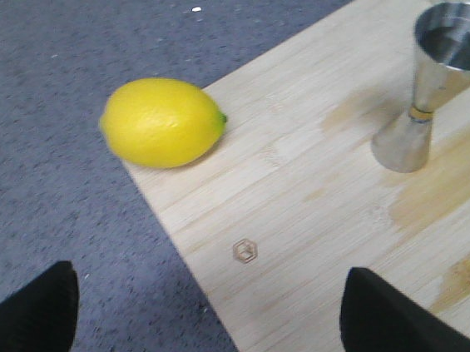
Going by the picture from the wrist, should the gripper shift up or shift down to point at the jigger at 430,85?
1: down
2: up
2
Operator check: the jigger at 430,85 left or right of TCP?
1: left
2: right
2
In gripper-forward terms, how far away is the jigger at 430,85 from the tips?
1: 22.0 centimeters
2: 13.0 centimeters
2
